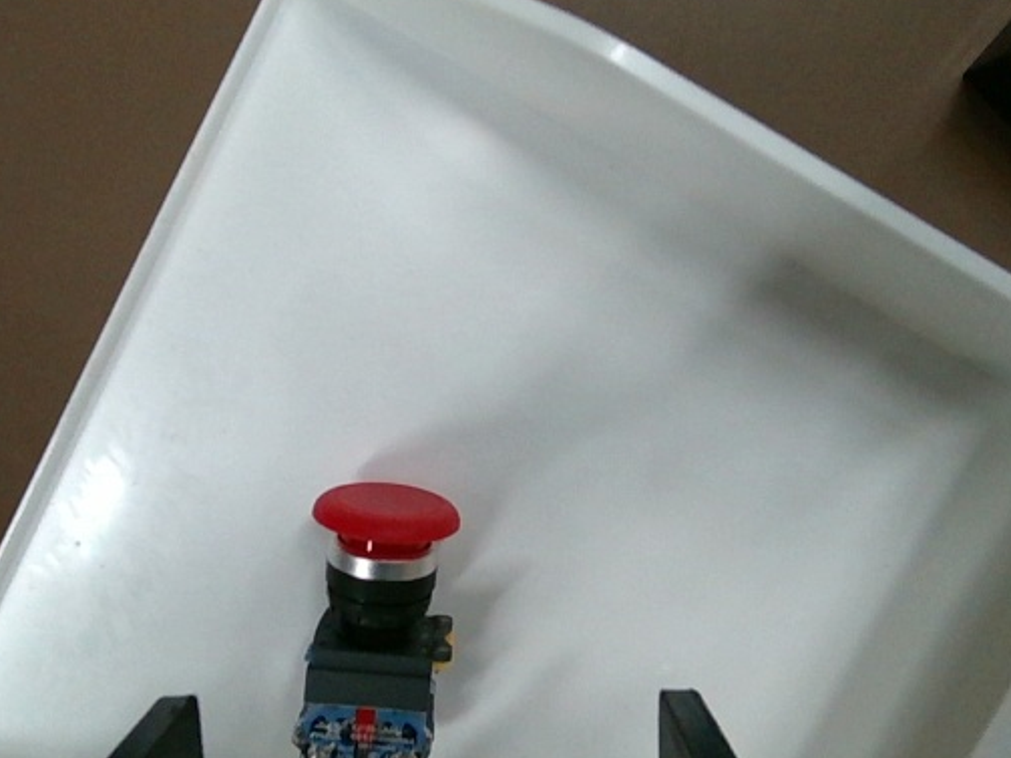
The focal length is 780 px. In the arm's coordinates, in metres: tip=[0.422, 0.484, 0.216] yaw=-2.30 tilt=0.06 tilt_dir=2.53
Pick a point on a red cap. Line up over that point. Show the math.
Red cap: at (384, 521)
Spot straight below the gripper: (440, 582)
Gap right in the picture ≈ -0.013 m
Gap up in the picture ≈ 0.028 m
Picture right, in the arm's axes = (cos(yaw), sin(yaw)) = (cos(-2.30), sin(-2.30)) = (-0.666, -0.746)
Picture up, in the arm's axes = (-sin(yaw), cos(yaw)) = (0.746, -0.666)
Move = gap right × picture right + gap up × picture up = -0.013 × (-0.666, -0.746) + 0.028 × (0.746, -0.666) = (0.030, -0.009) m
Goal = tip + move = (0.422, 0.484) + (0.030, -0.009) = (0.452, 0.475) m
Distance to move = √(0.030² + (-0.009)²) = 0.031 m
Already lined up (within 0.02 m)? 0.031 ≥ 0.02, so no
